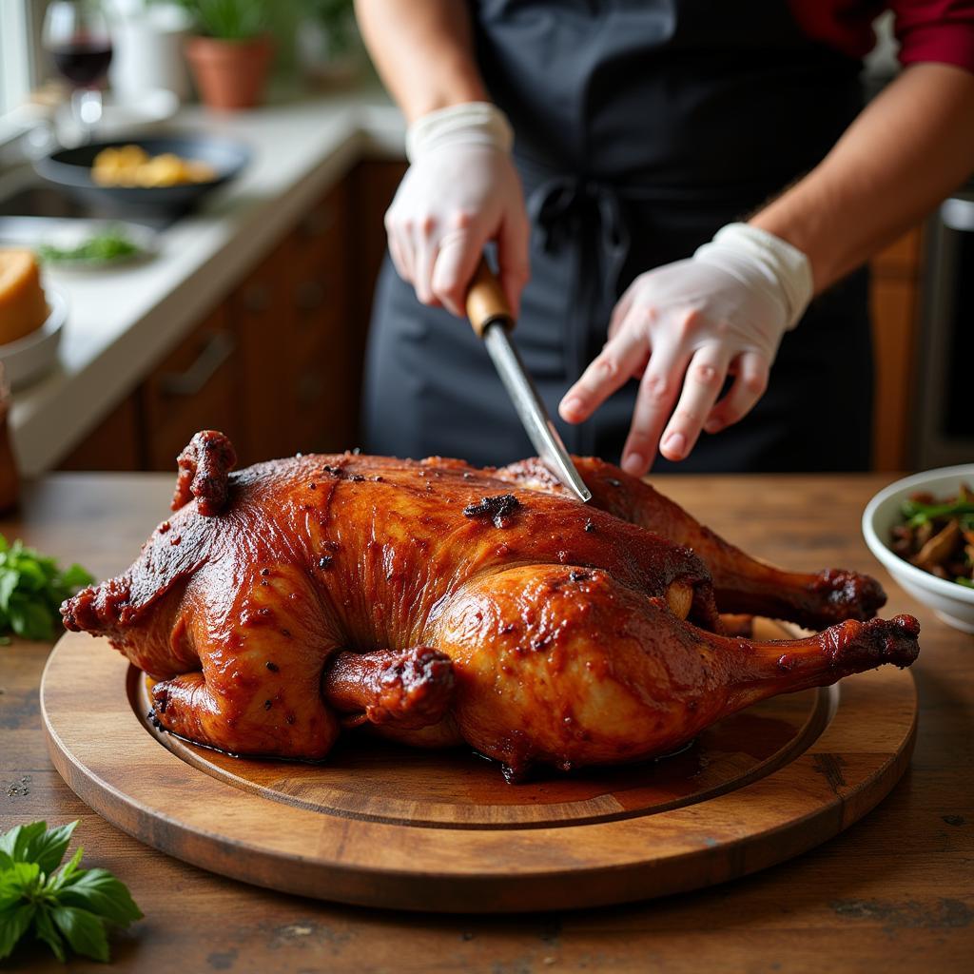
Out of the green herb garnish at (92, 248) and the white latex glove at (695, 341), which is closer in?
the white latex glove
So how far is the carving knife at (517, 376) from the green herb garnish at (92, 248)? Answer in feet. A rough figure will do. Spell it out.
three feet
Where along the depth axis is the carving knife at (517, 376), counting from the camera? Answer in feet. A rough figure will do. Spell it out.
five feet
